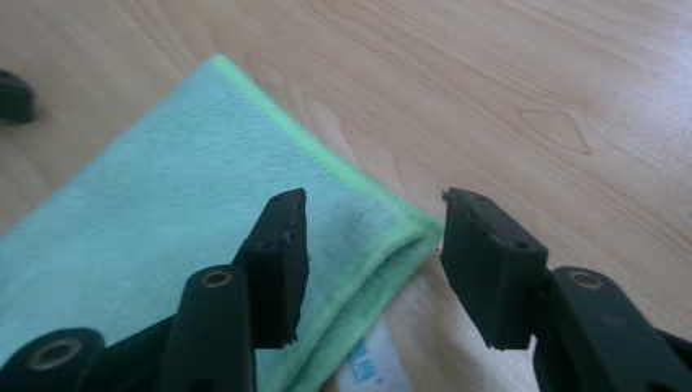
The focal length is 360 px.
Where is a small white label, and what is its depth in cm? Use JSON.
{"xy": [371, 371], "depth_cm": 11.2}
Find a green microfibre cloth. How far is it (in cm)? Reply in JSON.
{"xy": [150, 218], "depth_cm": 12.4}
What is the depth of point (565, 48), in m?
0.16
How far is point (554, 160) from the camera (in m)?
0.14
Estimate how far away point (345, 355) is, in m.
0.11
